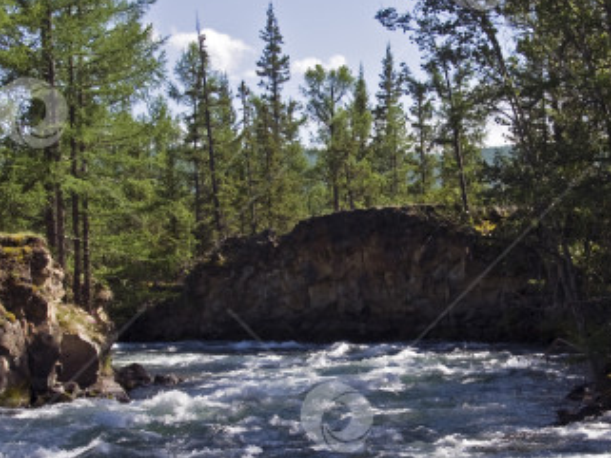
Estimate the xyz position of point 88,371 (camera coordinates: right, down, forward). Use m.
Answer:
(-5.44, 3.67, 25.28)

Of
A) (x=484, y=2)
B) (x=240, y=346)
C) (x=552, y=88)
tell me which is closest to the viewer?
(x=552, y=88)

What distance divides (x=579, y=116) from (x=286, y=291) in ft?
93.6

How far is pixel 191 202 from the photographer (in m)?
56.3

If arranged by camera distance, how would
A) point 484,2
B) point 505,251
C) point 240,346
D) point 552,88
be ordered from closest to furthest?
point 552,88 → point 484,2 → point 505,251 → point 240,346

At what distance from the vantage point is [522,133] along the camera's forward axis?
22.4 m

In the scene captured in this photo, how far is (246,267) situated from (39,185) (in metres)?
21.1

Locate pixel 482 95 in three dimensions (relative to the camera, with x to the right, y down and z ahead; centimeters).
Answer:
(428, -321, 2305)

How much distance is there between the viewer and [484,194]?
22.2 m

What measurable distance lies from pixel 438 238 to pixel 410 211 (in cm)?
214

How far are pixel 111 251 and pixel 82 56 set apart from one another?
751 centimetres

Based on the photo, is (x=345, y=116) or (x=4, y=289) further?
(x=345, y=116)

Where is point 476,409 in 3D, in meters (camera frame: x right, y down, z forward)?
(3.68, 3.90, 20.20)

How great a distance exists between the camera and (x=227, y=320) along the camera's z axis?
49.4 m

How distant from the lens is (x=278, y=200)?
57956 mm

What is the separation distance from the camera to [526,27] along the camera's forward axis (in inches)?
948

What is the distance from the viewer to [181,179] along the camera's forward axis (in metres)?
55.5

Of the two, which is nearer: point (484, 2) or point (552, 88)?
point (552, 88)

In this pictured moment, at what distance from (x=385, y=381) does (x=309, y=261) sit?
2149 centimetres

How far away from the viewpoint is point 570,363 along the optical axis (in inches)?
1139

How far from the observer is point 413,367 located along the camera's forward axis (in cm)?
2991

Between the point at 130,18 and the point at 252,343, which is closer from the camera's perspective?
the point at 130,18

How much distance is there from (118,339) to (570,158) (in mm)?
34810
